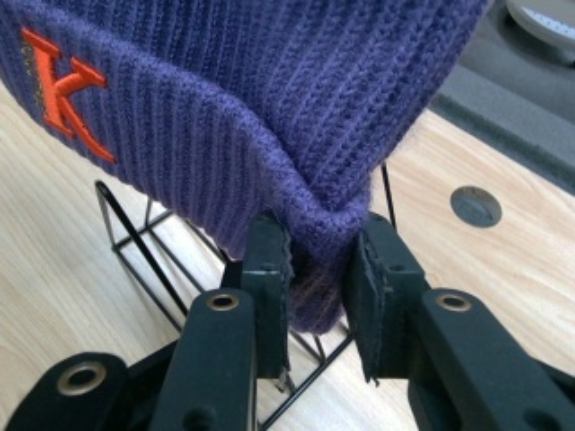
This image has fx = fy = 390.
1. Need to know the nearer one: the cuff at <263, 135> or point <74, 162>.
the cuff at <263, 135>
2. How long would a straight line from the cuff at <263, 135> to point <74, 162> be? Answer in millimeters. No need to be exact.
366 mm
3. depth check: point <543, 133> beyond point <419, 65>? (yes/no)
yes
